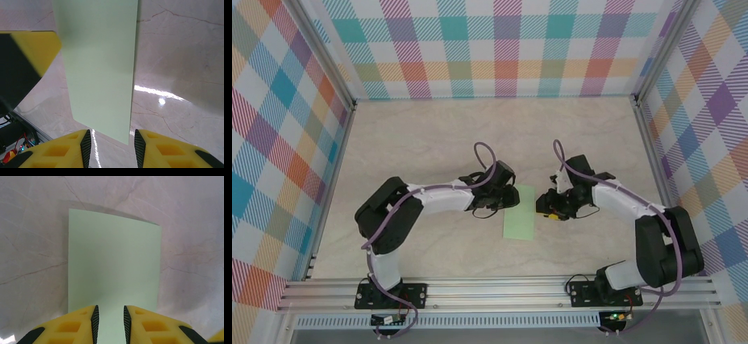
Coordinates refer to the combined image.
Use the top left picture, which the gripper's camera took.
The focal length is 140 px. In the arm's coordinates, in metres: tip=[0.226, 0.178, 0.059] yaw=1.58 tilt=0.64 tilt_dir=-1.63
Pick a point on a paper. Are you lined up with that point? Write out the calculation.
Paper: at (99, 63)
Spot straight below the gripper: (145, 103)
Offset right in the picture: about -0.054 m
Offset up in the picture: about 0.031 m
Picture right, in the arm's axes = (cos(yaw), sin(yaw)) = (cos(1.58), sin(1.58)) = (-0.009, 1.000)
Picture up, in the arm's axes = (-sin(yaw), cos(yaw)) = (-1.000, -0.009)
Move = offset right * picture right + offset up * picture up = -0.054 * (-0.009, 1.000) + 0.031 * (-1.000, -0.009) = (-0.031, -0.054) m
Target = tip + move = (0.226, 0.178) + (-0.031, -0.054) = (0.195, 0.124) m
Distance to move = sqrt((-0.031)^2 + (-0.054)^2) = 0.062 m
Lined up (within 0.02 m)? 0.062 >= 0.02, so no
